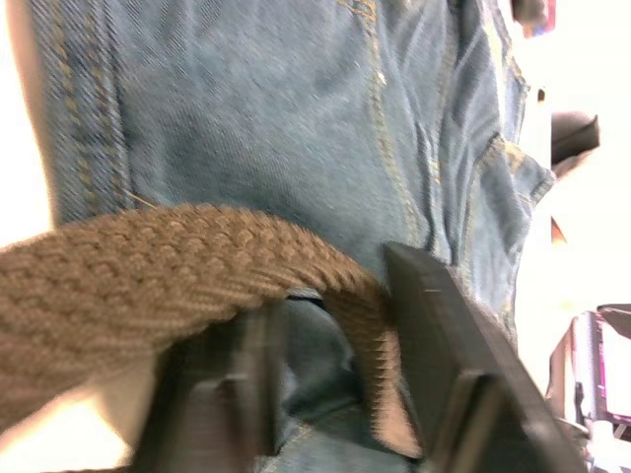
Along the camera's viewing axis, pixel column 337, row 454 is 4.7 inches out.
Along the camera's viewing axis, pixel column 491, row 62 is 9.8 inches out.
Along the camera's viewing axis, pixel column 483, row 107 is 9.9 inches out.
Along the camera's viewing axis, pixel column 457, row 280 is 3.0 inches out.
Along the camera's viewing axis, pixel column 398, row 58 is 7.5 inches out.
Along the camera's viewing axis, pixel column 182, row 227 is 2.6 inches out.
